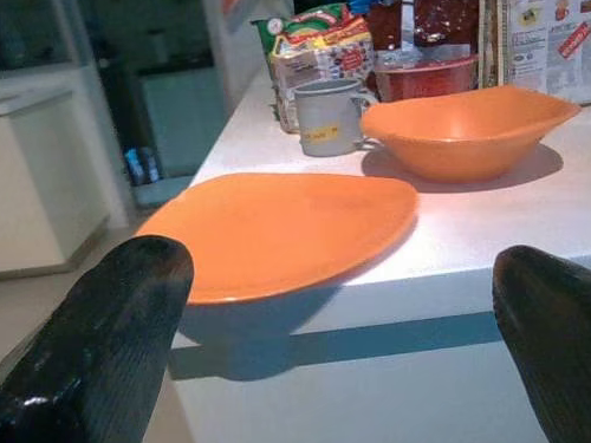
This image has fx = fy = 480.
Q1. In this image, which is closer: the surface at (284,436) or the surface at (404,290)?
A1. The surface at (404,290)

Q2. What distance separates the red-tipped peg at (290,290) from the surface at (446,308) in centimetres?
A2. No red-tipped peg in this image

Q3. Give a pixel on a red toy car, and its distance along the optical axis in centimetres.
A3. No red toy car visible

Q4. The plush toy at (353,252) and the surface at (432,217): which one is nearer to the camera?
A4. Can't see any plush toy

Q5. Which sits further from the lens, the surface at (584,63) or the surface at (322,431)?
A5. The surface at (584,63)

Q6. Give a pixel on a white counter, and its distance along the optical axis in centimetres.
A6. (583,238), 31.0 centimetres

